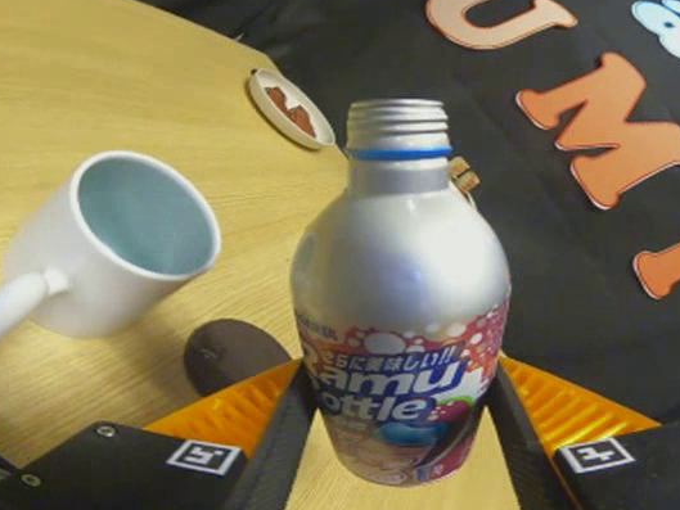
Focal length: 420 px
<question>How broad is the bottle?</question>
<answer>0.064 meters</answer>
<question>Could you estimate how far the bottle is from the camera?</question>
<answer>0.103 meters</answer>
